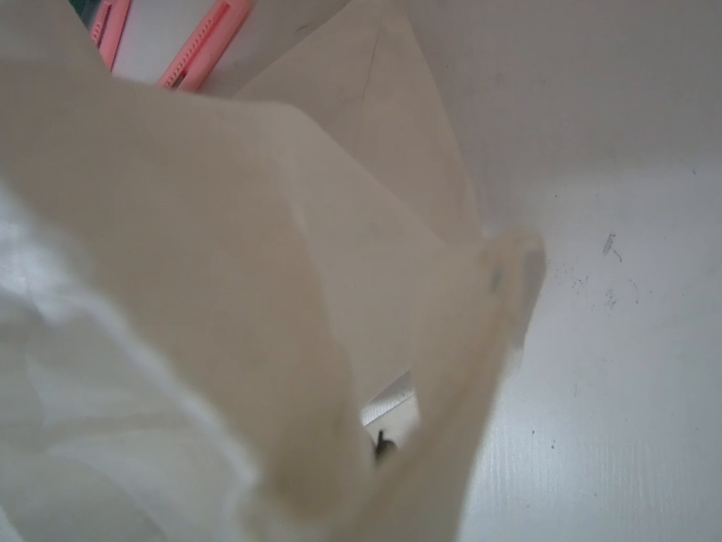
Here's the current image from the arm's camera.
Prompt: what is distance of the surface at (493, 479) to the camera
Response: The surface at (493, 479) is at a depth of 9.9 in.

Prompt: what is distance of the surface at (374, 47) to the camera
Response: The surface at (374, 47) is at a depth of 10.3 in.

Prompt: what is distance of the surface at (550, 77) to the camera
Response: The surface at (550, 77) is at a depth of 9.3 in.

